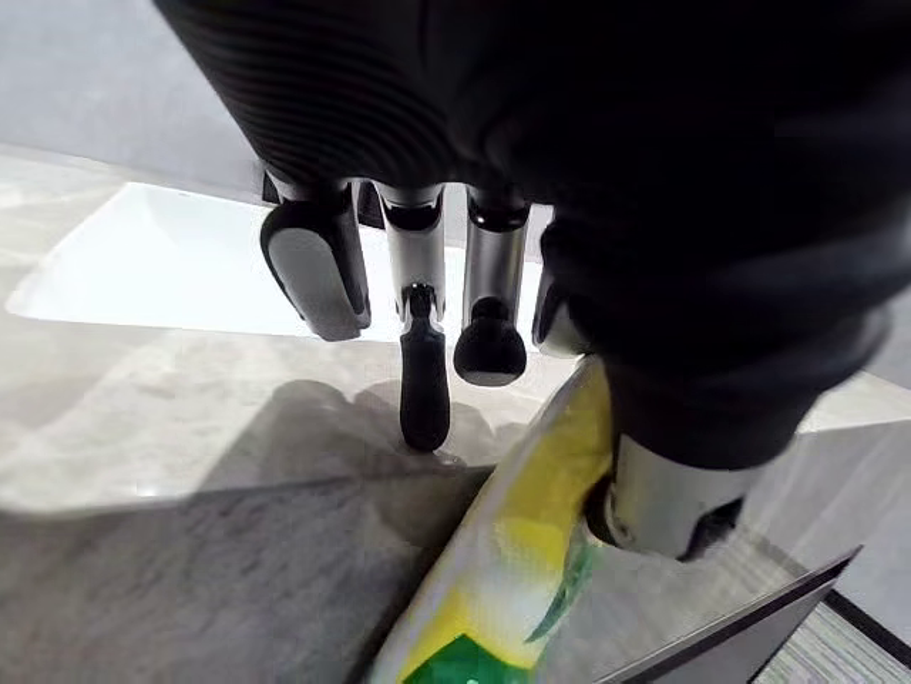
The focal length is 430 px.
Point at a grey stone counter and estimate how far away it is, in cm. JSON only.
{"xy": [144, 413], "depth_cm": 10.0}
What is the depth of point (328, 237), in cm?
9.7
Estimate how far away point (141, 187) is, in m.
0.345
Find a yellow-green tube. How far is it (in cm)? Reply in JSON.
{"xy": [513, 557], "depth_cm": 10.0}
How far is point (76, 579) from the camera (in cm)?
8.4
